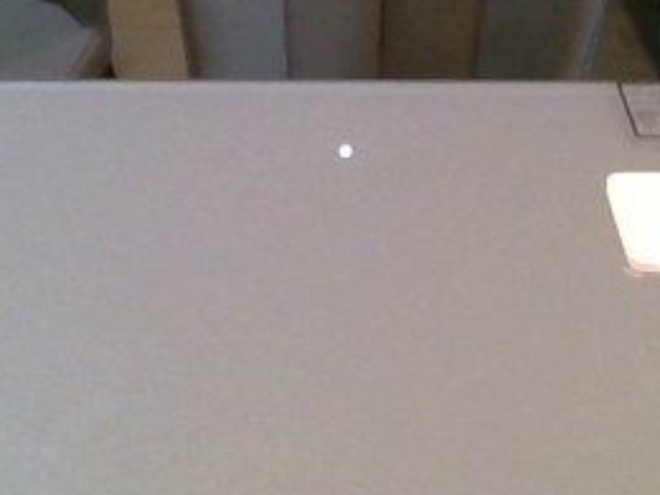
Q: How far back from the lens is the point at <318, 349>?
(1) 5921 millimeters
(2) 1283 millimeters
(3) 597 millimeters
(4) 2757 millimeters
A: 3
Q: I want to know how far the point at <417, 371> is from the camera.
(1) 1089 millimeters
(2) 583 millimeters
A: 2
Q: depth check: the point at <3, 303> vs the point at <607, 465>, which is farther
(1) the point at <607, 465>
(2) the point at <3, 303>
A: 2
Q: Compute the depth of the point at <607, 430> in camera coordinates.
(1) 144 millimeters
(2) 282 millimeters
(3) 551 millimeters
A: 3
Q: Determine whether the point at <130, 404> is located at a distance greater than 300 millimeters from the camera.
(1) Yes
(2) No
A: 1
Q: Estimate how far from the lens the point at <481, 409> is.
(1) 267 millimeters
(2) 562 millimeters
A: 2
